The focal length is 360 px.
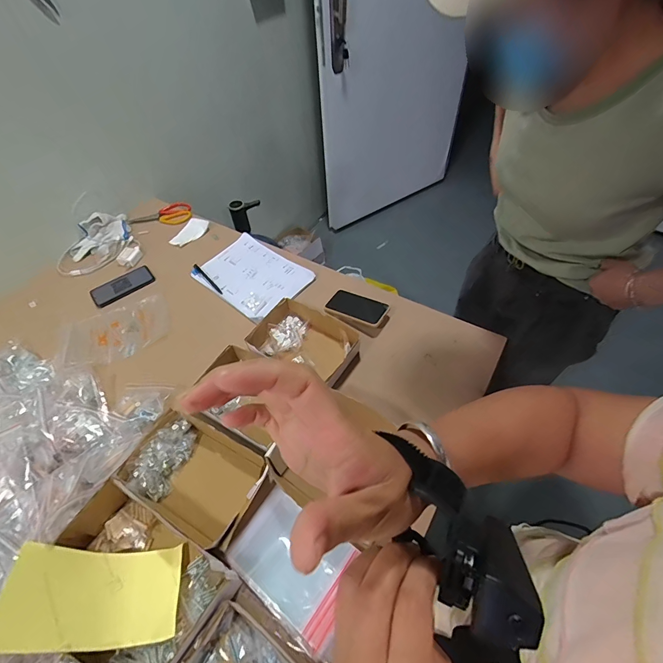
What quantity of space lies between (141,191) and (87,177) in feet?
0.561

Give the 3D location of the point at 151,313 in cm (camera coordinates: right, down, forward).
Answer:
(-46.3, -4.5, 93.8)

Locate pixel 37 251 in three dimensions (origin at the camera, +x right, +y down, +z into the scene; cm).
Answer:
(-82.4, -22.4, 102.0)

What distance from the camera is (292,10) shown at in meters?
1.269

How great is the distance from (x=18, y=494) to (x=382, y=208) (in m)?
1.885

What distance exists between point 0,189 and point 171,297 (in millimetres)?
499

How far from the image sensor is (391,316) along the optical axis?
87.0 centimetres

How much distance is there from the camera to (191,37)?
1.270 meters

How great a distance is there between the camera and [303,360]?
835 millimetres

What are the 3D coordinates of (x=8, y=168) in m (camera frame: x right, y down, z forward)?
(-0.812, -0.411, 0.915)

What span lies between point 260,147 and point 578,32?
1.393 meters

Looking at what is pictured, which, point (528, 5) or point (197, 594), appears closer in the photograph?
point (528, 5)

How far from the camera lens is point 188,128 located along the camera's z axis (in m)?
1.472

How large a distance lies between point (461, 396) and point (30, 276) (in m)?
1.194

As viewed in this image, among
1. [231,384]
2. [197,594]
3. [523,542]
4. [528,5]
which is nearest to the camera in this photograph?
[231,384]

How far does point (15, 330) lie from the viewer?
2.993ft

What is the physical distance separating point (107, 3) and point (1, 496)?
55.88 inches

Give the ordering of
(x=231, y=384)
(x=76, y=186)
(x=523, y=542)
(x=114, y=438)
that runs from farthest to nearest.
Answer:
(x=76, y=186)
(x=114, y=438)
(x=523, y=542)
(x=231, y=384)

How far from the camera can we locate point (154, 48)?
126.2 centimetres

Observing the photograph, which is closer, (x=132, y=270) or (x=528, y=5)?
(x=528, y=5)

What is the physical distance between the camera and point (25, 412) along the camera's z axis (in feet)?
2.245

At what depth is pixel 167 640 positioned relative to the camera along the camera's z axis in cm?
53.8

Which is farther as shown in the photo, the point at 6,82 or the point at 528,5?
the point at 6,82
